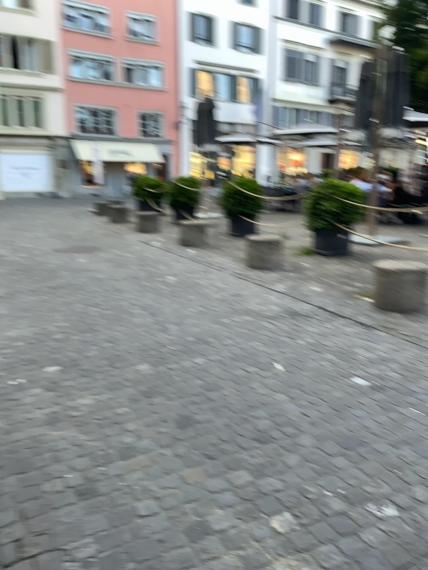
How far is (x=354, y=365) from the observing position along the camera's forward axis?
326cm

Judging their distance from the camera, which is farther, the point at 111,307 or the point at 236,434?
the point at 111,307

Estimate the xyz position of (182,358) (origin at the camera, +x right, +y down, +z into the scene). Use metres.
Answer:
(-0.21, 0.56, 3.36)

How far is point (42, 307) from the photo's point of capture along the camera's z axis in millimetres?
4605

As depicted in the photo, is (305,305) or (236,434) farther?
(305,305)

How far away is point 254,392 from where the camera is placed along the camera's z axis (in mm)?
2832

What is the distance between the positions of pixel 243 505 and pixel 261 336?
200 centimetres

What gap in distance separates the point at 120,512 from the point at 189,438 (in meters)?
0.56

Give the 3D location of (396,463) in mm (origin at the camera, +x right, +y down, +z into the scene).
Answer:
(822, 826, 2133)

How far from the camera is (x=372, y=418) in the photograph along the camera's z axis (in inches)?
99.4

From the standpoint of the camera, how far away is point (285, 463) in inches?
83.9

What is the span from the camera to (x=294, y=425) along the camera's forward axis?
8.03 ft

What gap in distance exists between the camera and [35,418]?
257 cm

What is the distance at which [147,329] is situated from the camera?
396cm

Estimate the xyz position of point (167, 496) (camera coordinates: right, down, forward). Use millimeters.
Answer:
(-186, 883, 1930)

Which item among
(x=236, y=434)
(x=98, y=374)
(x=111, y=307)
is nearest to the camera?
(x=236, y=434)

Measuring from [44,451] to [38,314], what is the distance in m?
2.35

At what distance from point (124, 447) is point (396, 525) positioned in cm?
122

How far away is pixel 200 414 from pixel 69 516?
91 centimetres

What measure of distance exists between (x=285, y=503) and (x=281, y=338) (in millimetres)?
1941

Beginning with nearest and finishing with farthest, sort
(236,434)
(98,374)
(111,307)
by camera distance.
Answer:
(236,434) < (98,374) < (111,307)

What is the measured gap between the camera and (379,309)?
472 cm
